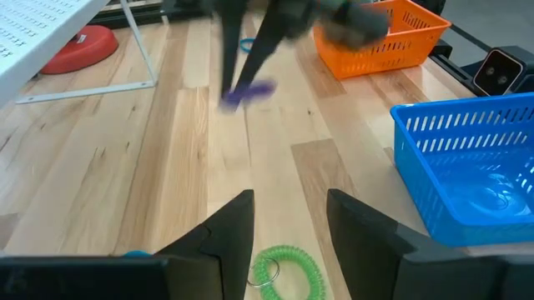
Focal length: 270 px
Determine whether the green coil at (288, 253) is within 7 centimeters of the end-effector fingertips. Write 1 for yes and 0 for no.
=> 0
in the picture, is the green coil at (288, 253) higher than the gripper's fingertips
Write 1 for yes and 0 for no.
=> 0
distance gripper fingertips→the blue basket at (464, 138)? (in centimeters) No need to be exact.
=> 22
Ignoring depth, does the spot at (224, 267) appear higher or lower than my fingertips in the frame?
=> lower
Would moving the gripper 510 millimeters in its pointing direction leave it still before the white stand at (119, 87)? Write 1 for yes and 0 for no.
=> 0
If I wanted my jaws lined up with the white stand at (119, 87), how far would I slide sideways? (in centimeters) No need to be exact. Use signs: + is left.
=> +23
